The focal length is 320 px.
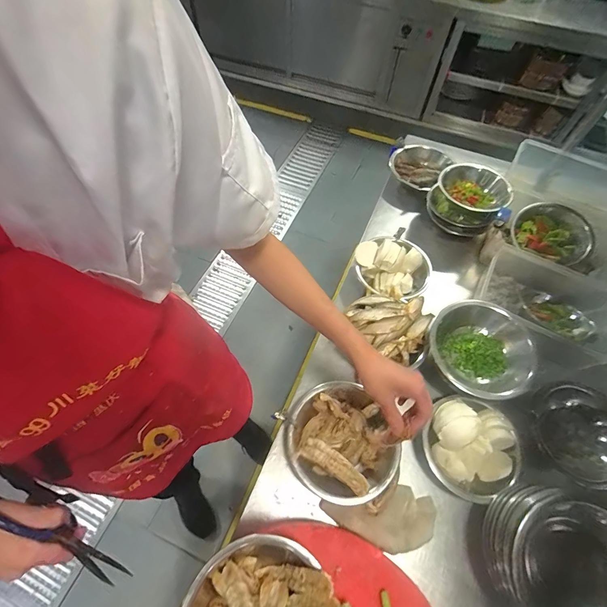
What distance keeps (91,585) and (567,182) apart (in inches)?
88.71

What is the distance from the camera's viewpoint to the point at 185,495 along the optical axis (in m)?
1.299

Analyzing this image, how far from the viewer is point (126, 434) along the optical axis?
0.448 m

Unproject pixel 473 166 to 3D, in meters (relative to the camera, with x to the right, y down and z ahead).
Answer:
(0.516, -0.415, 0.972)

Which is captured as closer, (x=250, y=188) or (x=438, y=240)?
(x=250, y=188)

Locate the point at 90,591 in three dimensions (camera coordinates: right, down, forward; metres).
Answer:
(-0.796, 1.079, 1.198)

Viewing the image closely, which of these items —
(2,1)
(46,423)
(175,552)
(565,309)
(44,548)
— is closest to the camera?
(2,1)

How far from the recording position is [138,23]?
0.603 feet

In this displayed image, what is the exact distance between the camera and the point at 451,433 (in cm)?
61.4

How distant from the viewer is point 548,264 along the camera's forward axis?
81.0 cm

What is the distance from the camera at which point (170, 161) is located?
0.241 m

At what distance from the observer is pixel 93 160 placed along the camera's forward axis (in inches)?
8.26

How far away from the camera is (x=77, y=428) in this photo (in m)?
0.394

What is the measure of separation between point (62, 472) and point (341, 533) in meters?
0.432

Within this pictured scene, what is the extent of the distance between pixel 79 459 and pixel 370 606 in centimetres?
46.5

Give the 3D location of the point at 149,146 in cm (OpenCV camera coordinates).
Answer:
(-10.8, -11.1, 22.6)

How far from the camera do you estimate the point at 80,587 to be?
1194mm

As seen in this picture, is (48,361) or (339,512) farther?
(339,512)

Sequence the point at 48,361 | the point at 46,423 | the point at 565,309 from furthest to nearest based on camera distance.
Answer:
the point at 565,309 > the point at 46,423 > the point at 48,361

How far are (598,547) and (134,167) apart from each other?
0.794 meters

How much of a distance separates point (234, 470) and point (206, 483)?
4.89 inches

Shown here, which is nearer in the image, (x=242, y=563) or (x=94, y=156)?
(x=94, y=156)

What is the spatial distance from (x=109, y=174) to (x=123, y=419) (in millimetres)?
345
